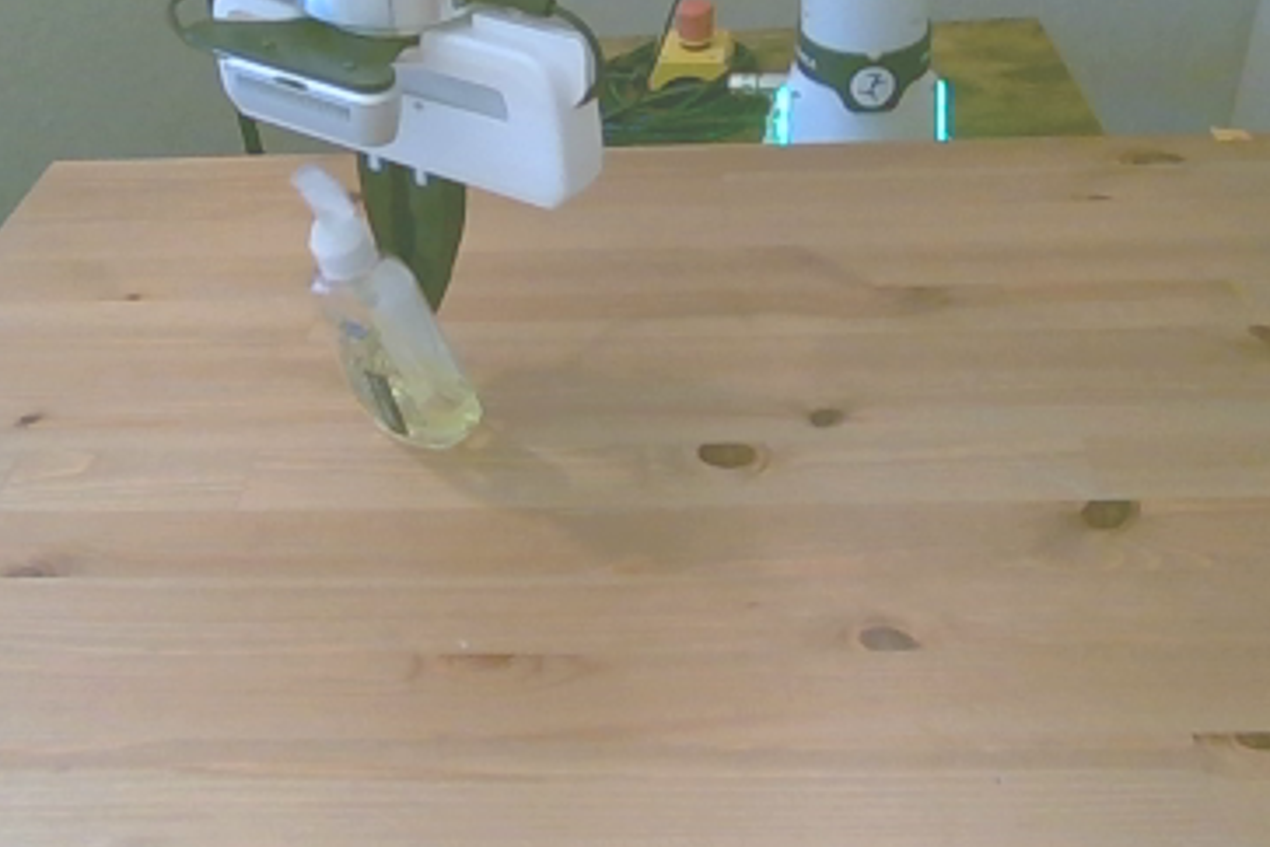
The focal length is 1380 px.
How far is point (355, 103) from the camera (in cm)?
63.6
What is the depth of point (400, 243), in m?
0.684
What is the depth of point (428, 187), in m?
0.649
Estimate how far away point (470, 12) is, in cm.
59.4
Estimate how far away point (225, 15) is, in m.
0.645
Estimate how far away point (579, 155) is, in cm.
60.4
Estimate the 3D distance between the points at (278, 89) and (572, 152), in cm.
16.0
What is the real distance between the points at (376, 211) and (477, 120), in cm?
10.1
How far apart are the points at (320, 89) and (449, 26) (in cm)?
9.0
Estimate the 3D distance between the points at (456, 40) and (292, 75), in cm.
10.6
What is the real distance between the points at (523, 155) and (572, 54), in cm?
5.2
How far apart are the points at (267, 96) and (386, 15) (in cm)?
11.7
